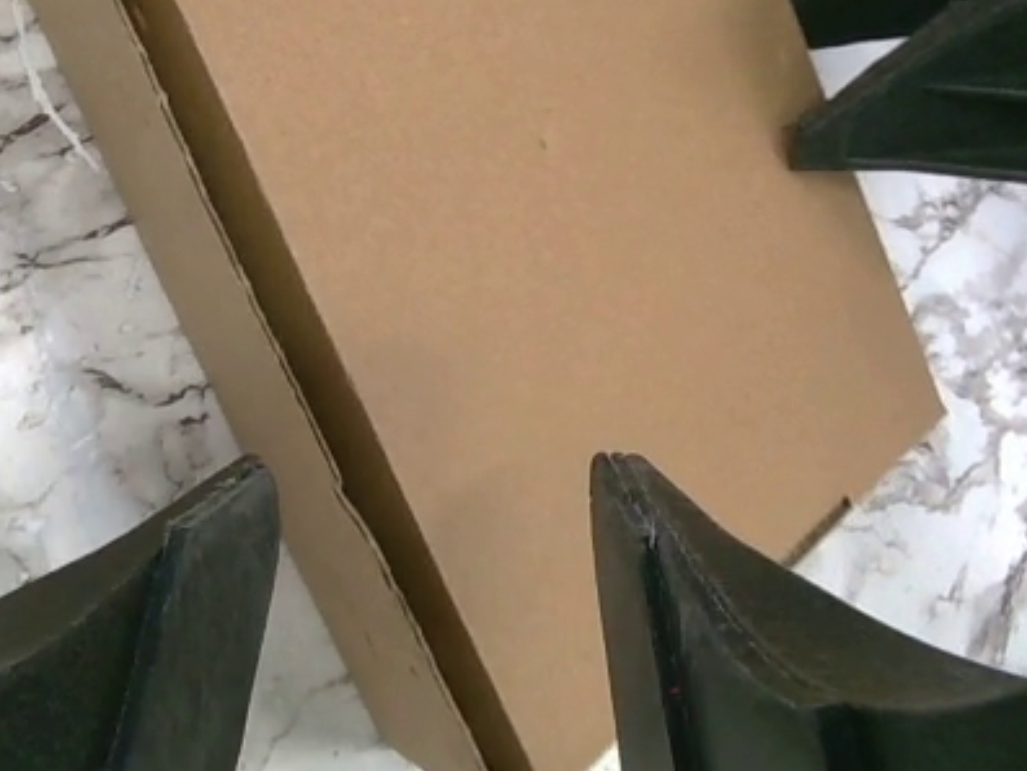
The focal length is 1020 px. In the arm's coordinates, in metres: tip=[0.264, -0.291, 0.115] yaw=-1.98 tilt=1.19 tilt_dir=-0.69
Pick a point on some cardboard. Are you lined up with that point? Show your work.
Cardboard: at (412, 6)
Where the gripper would land, going straight down: (194, 516)
Gap right in the picture ≈ 0.016 m
Gap up in the picture ≈ 0.101 m
Picture right, in the arm's axes = (cos(yaw), sin(yaw)) = (cos(-1.98), sin(-1.98)) = (-0.398, -0.917)
Picture up, in the arm's axes = (-sin(yaw), cos(yaw)) = (0.917, -0.398)
Move = gap right × picture right + gap up × picture up = 0.016 × (-0.398, -0.917) + 0.101 × (0.917, -0.398) = (0.086, -0.055) m
Goal = tip + move = (0.264, -0.291) + (0.086, -0.055) = (0.350, -0.346) m
Distance to move = √(0.086² + (-0.055)²) = 0.102 m
Lined up (within 0.02 m)? 0.102 ≥ 0.02, so no
